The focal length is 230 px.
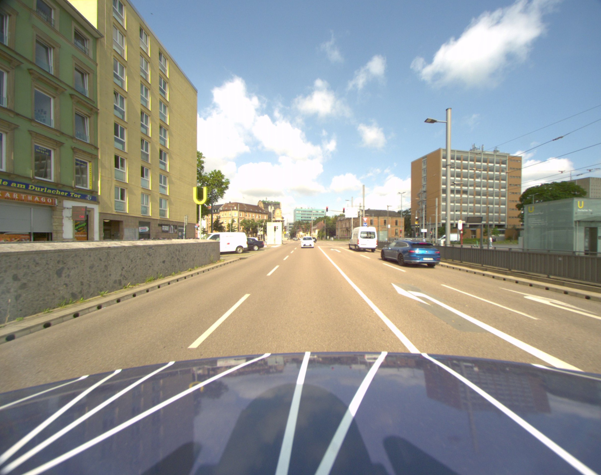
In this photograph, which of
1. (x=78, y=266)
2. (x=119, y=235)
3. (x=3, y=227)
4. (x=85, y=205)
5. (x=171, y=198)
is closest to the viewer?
(x=78, y=266)

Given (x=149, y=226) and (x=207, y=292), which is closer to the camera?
(x=207, y=292)

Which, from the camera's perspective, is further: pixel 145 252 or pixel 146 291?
pixel 145 252

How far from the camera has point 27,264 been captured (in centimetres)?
444

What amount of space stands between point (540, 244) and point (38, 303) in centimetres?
2837

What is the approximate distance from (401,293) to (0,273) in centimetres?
867

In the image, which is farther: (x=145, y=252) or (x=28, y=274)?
(x=145, y=252)

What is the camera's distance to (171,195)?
27.6m

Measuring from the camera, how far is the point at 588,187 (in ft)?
219

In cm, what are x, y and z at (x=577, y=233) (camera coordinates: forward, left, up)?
(1537, -1964, 26)

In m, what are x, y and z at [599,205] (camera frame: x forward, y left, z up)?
(14.17, -19.66, 2.09)

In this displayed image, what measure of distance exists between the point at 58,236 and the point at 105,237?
5.39 m

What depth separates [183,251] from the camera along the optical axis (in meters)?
9.64

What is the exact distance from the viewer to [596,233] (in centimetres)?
1435

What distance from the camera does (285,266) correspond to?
1258cm

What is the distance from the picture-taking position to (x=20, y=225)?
13.8 m

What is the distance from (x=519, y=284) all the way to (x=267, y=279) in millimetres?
9101

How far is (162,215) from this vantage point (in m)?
26.0

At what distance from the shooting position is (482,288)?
300 inches

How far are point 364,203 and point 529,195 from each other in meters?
81.0

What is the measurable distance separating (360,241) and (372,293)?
51.0 feet

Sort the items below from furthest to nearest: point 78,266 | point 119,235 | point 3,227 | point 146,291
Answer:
point 119,235, point 3,227, point 146,291, point 78,266

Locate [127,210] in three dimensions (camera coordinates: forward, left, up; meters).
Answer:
(21.04, 15.51, 2.43)
